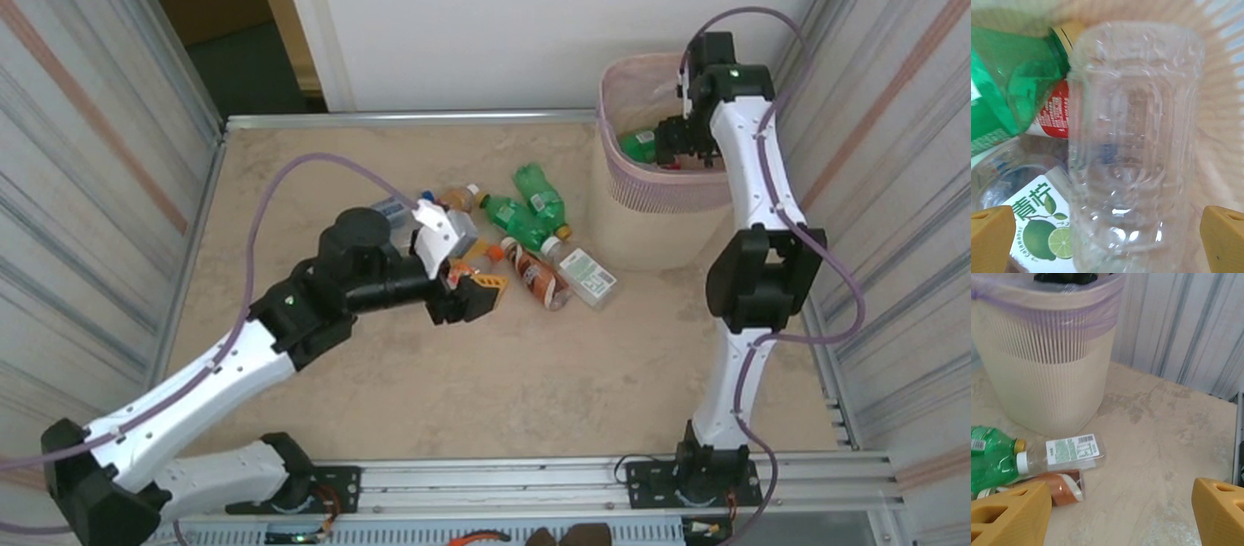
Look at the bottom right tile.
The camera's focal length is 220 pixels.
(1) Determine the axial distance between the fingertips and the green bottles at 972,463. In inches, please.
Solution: 8.1
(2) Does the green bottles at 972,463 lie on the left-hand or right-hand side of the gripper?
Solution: left
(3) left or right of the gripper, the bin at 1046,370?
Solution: left
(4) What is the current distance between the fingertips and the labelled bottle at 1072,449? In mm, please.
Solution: 334
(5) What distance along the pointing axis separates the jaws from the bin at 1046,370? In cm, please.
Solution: 26.0
